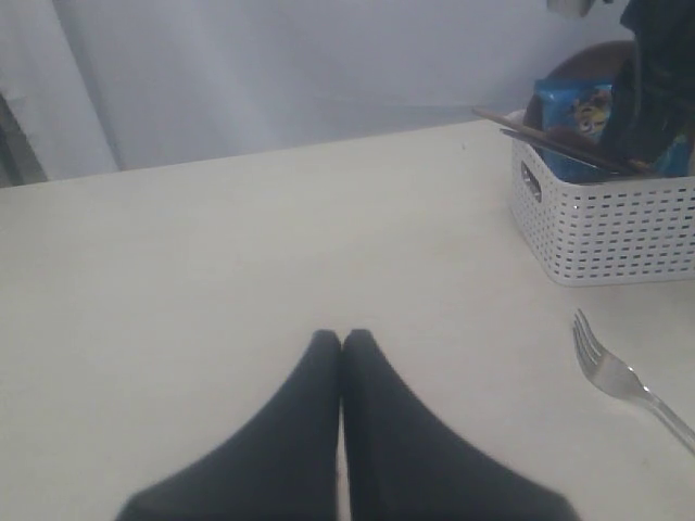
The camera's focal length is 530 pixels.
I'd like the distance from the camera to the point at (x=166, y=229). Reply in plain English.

The camera is 53.6 cm from the point at (x=166, y=229).

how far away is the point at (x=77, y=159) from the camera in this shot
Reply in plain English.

It's roughly 70.9 cm from the lens.

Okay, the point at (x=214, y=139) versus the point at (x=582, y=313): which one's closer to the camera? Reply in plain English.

Looks like the point at (x=582, y=313).

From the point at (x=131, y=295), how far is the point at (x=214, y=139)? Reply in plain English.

Around 34.5 cm, point to point.

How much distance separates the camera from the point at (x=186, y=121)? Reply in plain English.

The depth is 71.8 cm.

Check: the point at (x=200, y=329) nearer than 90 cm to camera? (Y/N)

Y

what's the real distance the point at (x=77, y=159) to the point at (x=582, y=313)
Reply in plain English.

Best guess: 63.4 cm.

